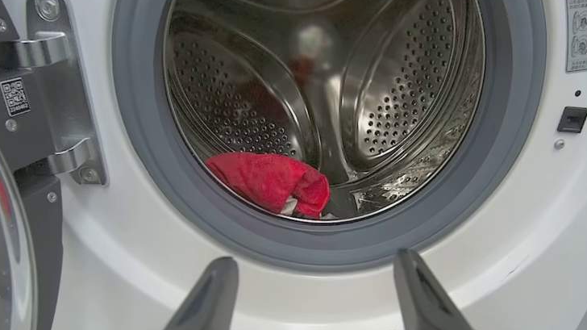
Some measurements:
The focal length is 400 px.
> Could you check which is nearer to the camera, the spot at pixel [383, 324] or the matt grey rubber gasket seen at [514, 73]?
The matt grey rubber gasket seen at [514, 73]
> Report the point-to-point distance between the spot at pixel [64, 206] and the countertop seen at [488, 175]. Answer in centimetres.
Not in view
